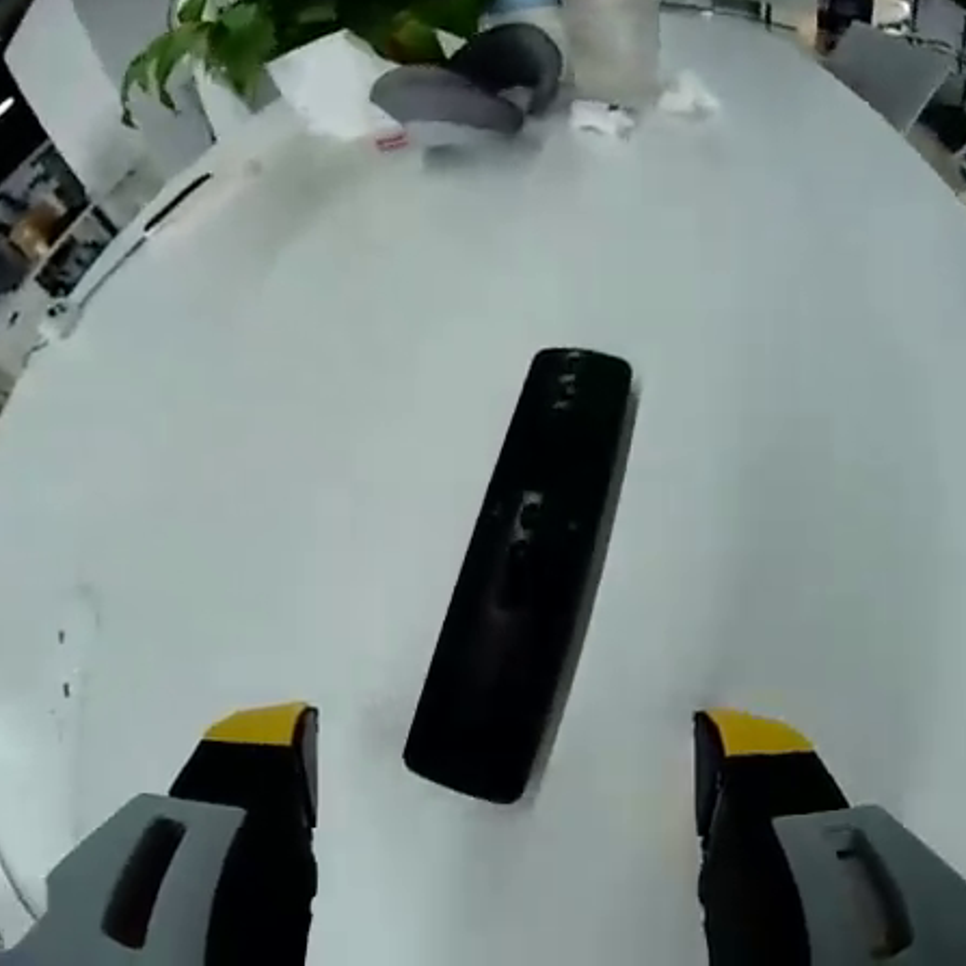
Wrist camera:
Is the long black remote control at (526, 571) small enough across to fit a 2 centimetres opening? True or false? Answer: false
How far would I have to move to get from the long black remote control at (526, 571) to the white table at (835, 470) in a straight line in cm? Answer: 12.0
